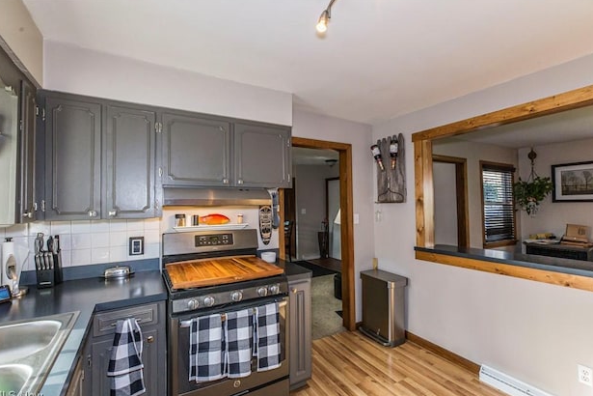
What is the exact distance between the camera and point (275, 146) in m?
2.46

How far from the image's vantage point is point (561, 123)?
326cm

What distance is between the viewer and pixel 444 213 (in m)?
4.05

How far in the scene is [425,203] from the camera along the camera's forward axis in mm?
2940

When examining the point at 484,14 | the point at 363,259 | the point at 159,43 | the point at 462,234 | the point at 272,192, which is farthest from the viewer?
the point at 462,234

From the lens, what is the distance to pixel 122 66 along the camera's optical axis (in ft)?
6.40

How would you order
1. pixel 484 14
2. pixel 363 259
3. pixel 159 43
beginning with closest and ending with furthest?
pixel 484 14
pixel 159 43
pixel 363 259

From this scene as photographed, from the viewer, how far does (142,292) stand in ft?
5.68

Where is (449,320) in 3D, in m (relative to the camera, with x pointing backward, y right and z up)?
(-2.71, 1.48, -1.18)

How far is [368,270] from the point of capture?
3.39 m

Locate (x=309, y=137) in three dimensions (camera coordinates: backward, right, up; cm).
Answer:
(-312, 15, 66)

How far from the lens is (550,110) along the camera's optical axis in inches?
81.4

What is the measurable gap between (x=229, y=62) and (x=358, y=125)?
192cm

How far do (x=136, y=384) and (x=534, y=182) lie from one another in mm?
5592

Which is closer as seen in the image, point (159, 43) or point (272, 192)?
point (159, 43)

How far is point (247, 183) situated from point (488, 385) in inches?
101

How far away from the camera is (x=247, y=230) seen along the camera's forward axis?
2.58 m

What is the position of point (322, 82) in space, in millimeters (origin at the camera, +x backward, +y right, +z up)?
(-2347, 216, 952)

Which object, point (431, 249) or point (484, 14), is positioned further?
point (431, 249)

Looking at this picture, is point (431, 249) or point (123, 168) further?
point (431, 249)

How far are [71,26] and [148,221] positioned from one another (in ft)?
4.35

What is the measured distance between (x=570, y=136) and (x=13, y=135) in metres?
5.84

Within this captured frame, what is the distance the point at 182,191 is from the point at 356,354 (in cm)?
227
